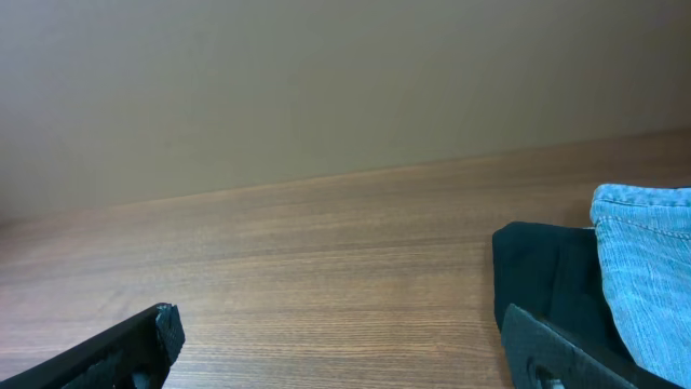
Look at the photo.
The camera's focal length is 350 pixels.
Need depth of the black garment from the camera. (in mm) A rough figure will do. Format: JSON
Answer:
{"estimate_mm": 293}
